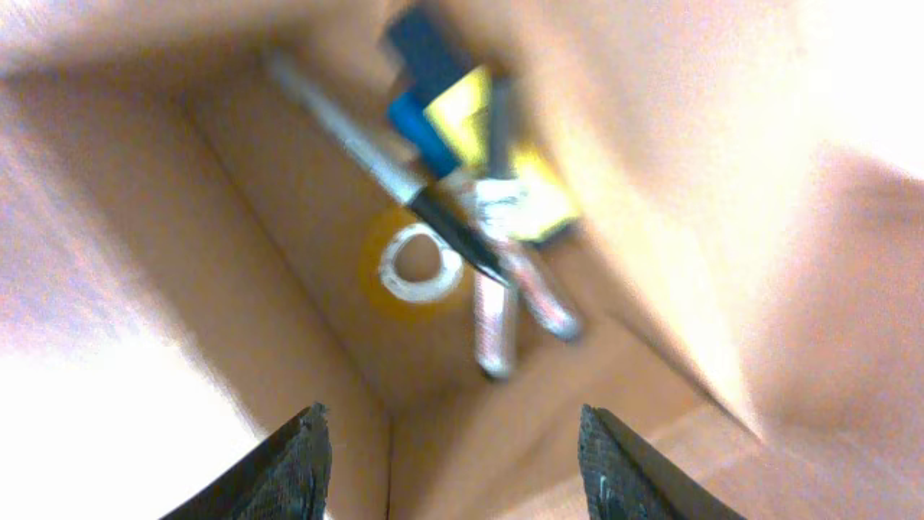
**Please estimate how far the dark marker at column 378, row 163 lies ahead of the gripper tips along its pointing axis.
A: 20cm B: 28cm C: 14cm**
C

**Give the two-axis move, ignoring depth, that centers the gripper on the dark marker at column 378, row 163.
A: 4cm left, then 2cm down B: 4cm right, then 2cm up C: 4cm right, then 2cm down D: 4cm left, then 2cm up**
D

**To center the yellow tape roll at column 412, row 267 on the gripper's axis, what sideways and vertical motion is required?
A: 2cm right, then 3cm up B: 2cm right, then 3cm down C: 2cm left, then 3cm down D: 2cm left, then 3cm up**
C

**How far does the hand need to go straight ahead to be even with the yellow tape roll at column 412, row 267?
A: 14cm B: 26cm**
A

